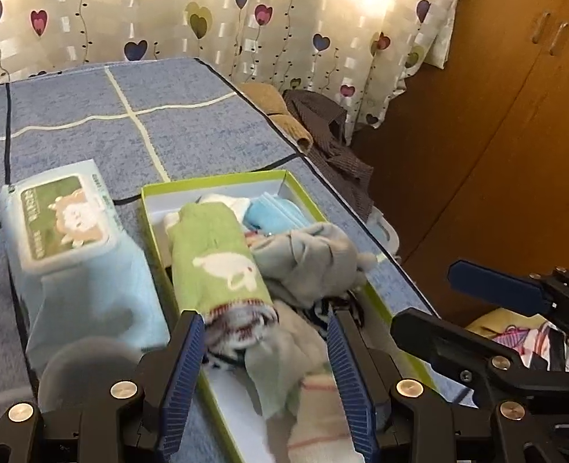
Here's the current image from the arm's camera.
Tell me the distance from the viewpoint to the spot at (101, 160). 337mm
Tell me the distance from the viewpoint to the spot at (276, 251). 245mm
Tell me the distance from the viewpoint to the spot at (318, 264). 250mm
